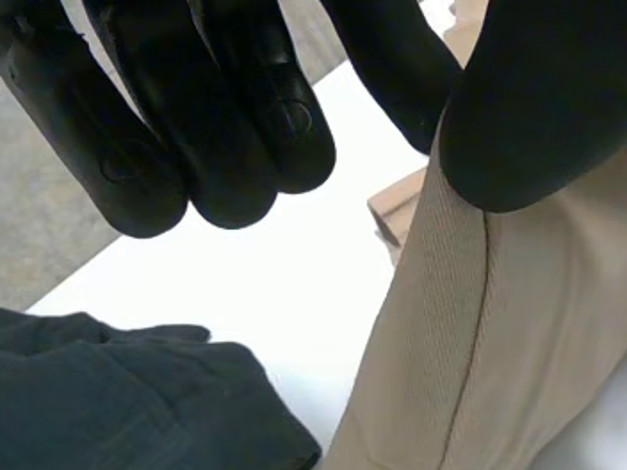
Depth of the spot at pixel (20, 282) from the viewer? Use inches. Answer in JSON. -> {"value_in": 25.2}
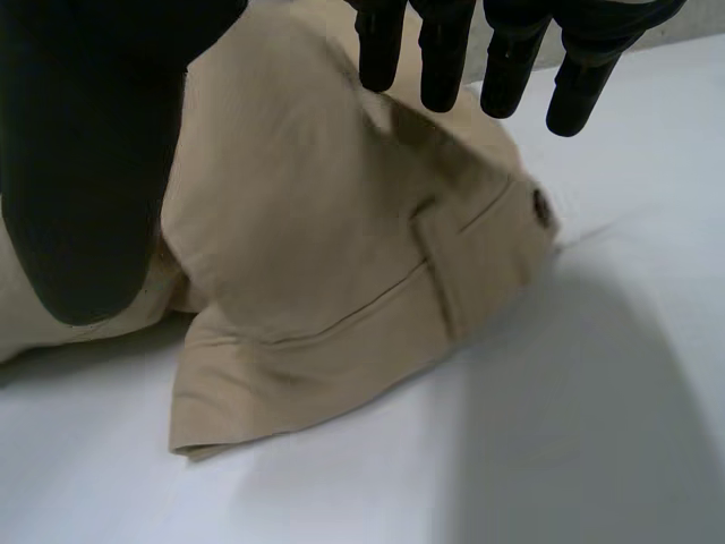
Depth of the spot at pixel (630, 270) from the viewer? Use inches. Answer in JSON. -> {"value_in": 8.3}
